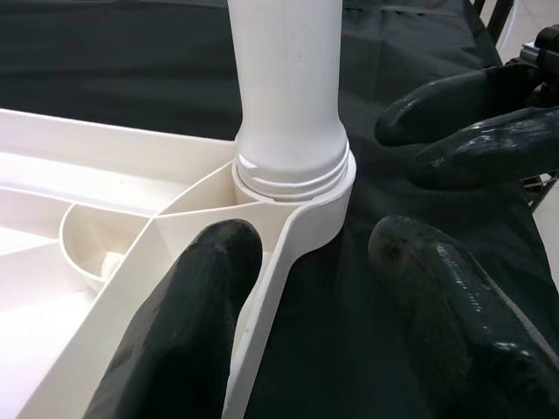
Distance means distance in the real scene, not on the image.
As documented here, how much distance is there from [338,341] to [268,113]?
9.3cm

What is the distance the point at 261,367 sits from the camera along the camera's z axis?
5.44 inches

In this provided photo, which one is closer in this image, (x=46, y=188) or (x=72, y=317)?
(x=72, y=317)

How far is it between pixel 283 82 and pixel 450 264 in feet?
0.284

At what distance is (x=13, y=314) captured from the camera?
6.08 inches

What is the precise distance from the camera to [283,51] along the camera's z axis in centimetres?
12.0

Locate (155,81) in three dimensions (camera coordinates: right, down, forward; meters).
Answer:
(-0.102, -0.101, 0.282)

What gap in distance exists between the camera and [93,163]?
216mm

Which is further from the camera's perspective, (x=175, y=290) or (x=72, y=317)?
(x=72, y=317)

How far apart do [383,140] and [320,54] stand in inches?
2.71

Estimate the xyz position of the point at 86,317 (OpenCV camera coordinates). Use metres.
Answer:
(-0.064, 0.035, 0.115)

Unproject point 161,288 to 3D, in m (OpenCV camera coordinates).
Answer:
(-0.023, 0.015, 0.067)

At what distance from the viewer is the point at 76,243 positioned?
15.5 centimetres

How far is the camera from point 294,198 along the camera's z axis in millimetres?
152

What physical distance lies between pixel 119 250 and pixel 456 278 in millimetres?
152

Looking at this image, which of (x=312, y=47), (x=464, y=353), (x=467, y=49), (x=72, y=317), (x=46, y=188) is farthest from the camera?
(x=467, y=49)

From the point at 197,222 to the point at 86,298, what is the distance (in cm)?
6.4

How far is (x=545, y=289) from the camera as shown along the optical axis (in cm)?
16.0

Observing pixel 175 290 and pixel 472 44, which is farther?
pixel 472 44

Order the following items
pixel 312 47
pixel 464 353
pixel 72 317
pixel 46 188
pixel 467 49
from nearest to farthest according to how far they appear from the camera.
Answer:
1. pixel 464 353
2. pixel 312 47
3. pixel 72 317
4. pixel 46 188
5. pixel 467 49

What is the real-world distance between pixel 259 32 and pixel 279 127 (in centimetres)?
3.4

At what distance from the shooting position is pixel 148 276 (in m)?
0.144

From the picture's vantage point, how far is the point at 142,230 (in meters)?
0.144
